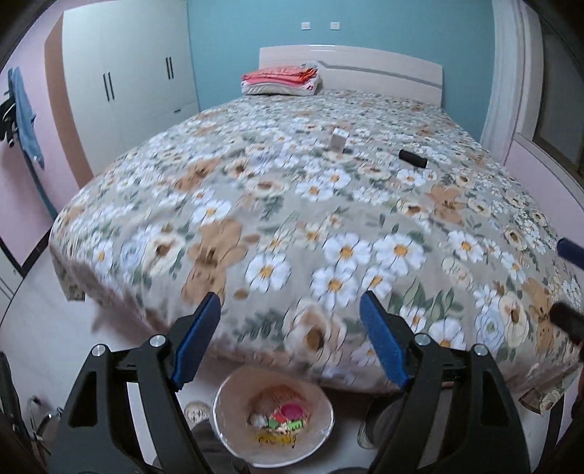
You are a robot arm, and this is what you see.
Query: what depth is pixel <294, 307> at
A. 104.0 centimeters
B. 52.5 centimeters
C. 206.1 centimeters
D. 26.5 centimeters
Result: D
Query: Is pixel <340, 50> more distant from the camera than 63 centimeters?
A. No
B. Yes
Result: B
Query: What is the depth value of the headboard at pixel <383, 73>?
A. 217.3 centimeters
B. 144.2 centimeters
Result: B
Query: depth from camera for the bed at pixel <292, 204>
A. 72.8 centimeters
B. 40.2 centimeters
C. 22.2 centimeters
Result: B
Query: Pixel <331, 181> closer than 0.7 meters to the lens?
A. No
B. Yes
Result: B
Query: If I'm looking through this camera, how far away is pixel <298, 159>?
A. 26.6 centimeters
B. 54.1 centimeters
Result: B
